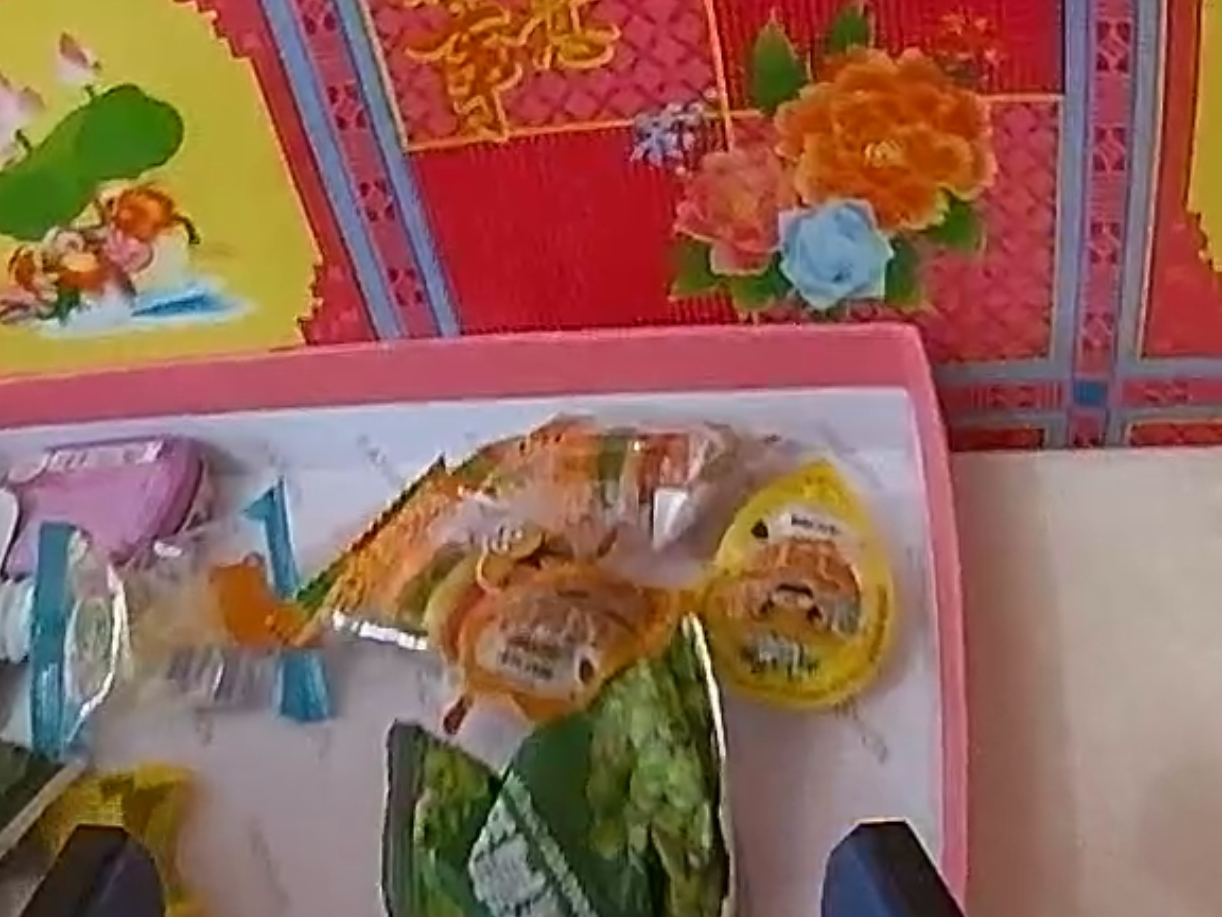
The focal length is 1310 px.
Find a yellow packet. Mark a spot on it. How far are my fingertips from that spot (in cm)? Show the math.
Where the fingertips would meet: pixel (510, 866), depth ≈ 12.9 cm
Yellow packet: pixel (796, 601), depth ≈ 22.8 cm
Ahead = object depth − fingertip depth = 22.8 − 12.9 = 9.9 cm
Right of the fingertips ≈ 5.2 cm
Down from the fingertips ≈ -2.0 cm
Total distance = √(ahead² + right² + down²) = √(9.9² + 5.2² + (-2.0)²) = 11.4 cm
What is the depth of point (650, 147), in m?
0.247
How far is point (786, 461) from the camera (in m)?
0.248
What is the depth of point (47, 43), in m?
0.250
